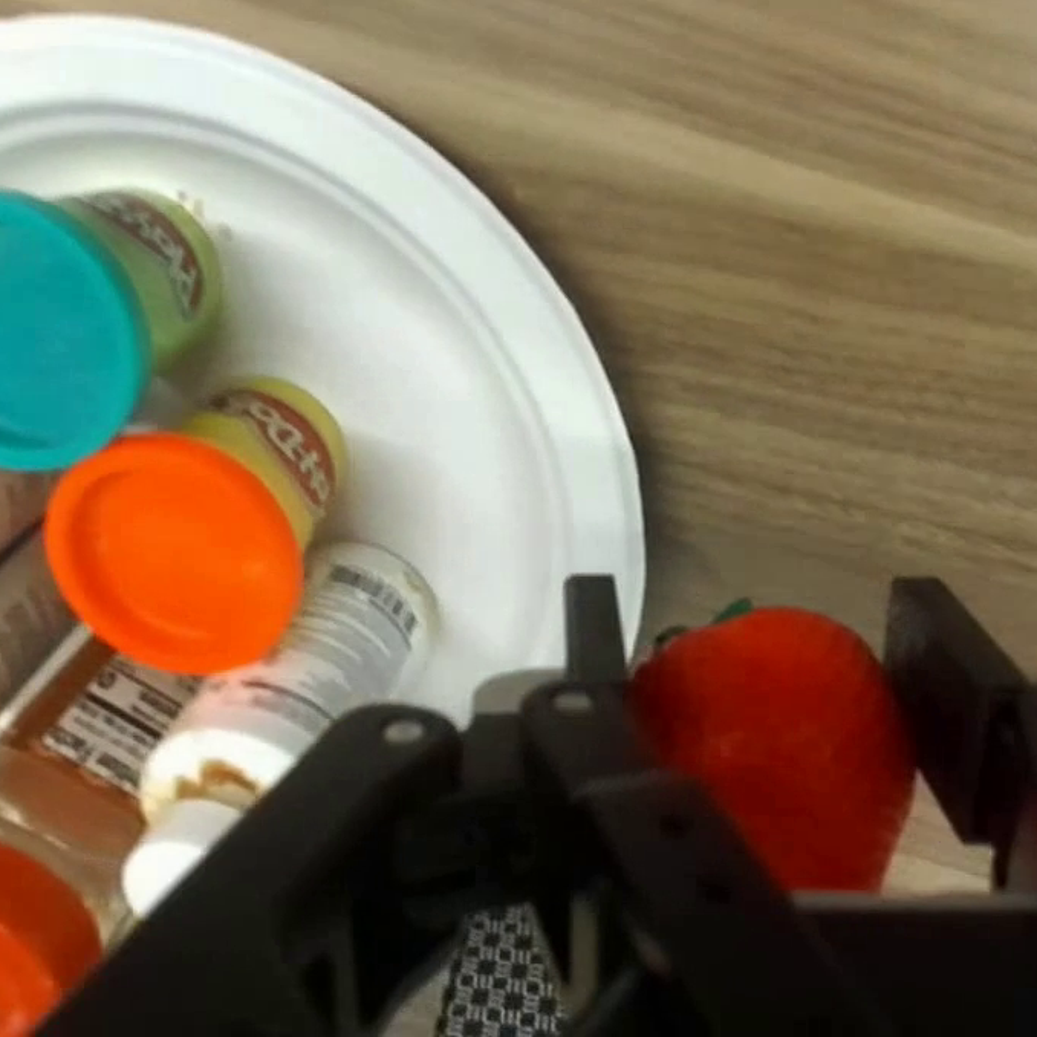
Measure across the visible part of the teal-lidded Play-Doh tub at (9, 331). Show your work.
Actual size ≈ 4.9 cm
Edges: (44, 199), (48, 469)
Apparent size = √((48 − 44)² + (469 − 199)²) = 270 px
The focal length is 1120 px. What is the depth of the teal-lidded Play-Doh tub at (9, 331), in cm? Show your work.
Depth = focal length × actual size / apparent size = 1120 × 4.9 / 270 = 20.3 cm
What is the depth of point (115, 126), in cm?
22.6
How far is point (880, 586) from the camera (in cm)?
26.0
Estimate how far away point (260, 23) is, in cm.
22.5
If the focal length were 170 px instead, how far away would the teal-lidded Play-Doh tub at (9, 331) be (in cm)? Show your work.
Depth = focal length × actual size / apparent size = 170 × 4.9 / 270 = 3.1 cm
